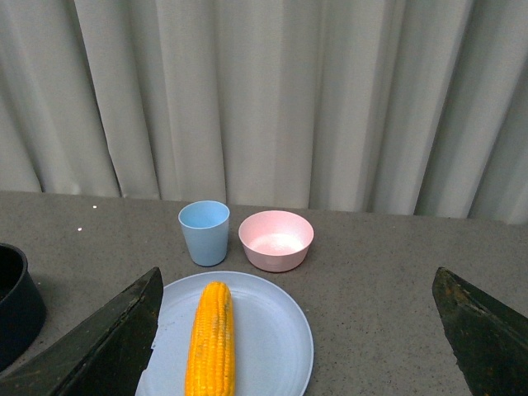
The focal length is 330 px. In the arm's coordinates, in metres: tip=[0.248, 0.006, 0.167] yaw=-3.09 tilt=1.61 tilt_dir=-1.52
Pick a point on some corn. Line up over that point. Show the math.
Corn: pixel (209, 375)
Spot straight below the gripper: below the image
Gap right in the image ≈ -0.062 m
Gap up in the image ≈ 0.113 m
Image right, in the arm's axes = (cos(yaw), sin(yaw)) = (cos(-3.09), sin(-3.09)) = (-0.999, -0.052)
Image up, in the arm's axes = (-sin(yaw), cos(yaw)) = (0.052, -0.999)
Move = gap right * image right + gap up * image up = -0.062 * (-0.999, -0.052) + 0.113 * (0.052, -0.999) = (0.068, -0.110) m
Goal = tip + move = (0.248, 0.006) + (0.068, -0.110) = (0.316, -0.104) m
Distance to move = sqrt(0.068^2 + (-0.110)^2) = 0.129 m
Already lined up (within 0.02 m)? 0.129 >= 0.02, so no
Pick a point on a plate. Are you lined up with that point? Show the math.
Plate: pixel (274, 346)
Spot straight below the gripper: below the image
Gap right in the image ≈ -0.003 m
Gap up in the image ≈ 0.183 m
Image right, in the arm's axes = (cos(yaw), sin(yaw)) = (cos(-3.09), sin(-3.09)) = (-0.999, -0.052)
Image up, in the arm's axes = (-sin(yaw), cos(yaw)) = (0.052, -0.999)
Move = gap right * image right + gap up * image up = -0.003 * (-0.999, -0.052) + 0.183 * (0.052, -0.999) = (0.013, -0.183) m
Goal = tip + move = (0.248, 0.006) + (0.013, -0.183) = (0.261, -0.177) m
Distance to move = sqrt(0.013^2 + (-0.183)^2) = 0.183 m
Lined up (within 0.02 m)? 0.183 >= 0.02, so no
